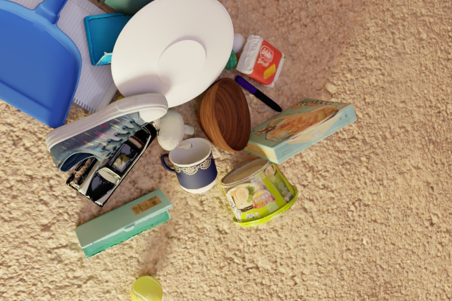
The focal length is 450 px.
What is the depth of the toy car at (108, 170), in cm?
84.5
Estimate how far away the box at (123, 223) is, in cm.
85.9
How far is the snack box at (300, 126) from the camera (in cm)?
91.7
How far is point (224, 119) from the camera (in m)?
0.86
